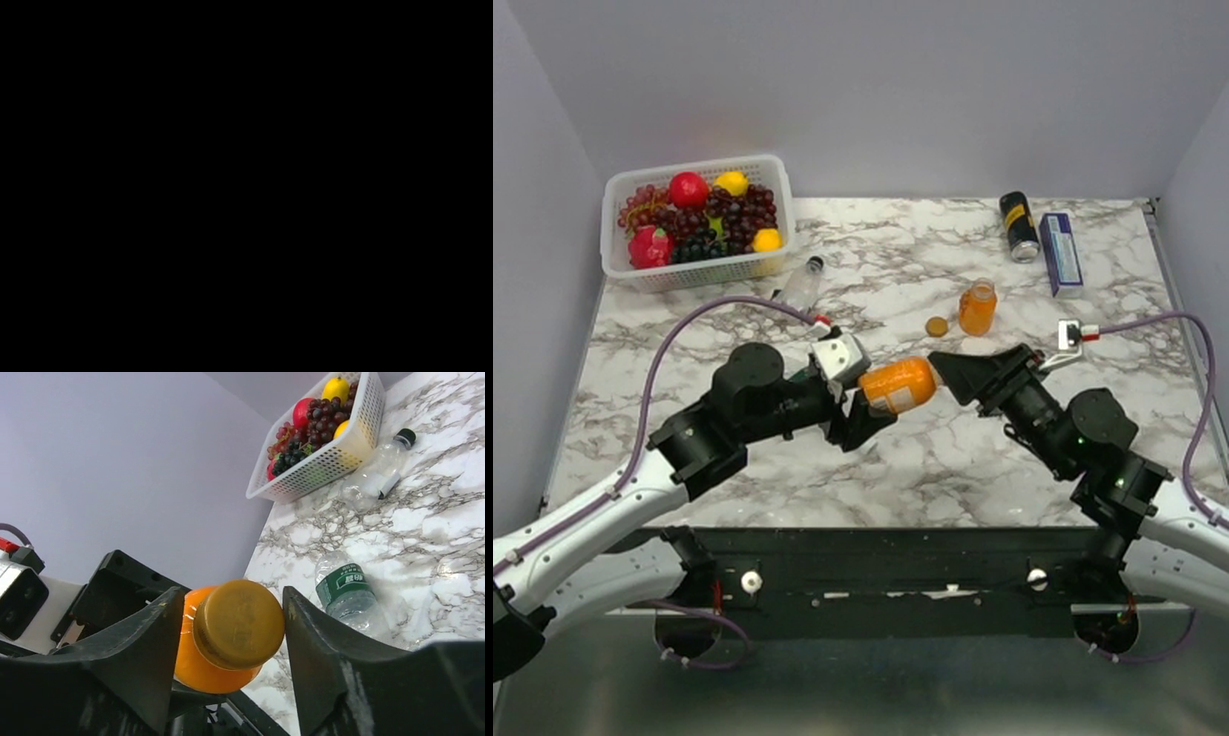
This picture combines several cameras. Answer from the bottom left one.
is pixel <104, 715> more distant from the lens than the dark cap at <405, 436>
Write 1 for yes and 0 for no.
0
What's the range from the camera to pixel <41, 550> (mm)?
Around 638 mm.
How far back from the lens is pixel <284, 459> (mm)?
Around 620 mm.
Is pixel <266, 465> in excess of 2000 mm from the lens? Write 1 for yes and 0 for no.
0
